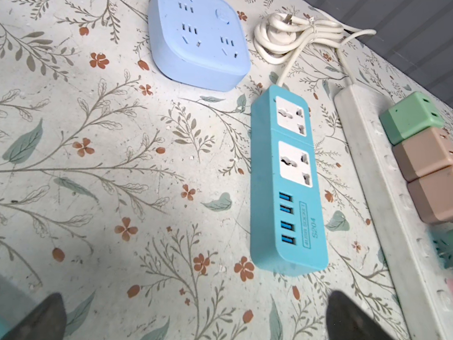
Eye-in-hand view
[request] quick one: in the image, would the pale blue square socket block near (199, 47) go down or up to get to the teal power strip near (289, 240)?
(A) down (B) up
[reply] A
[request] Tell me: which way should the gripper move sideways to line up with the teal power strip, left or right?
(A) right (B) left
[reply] A
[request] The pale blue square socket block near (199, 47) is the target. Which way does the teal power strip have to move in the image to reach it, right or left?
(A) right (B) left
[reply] B
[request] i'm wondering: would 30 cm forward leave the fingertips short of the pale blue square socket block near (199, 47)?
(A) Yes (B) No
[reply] B
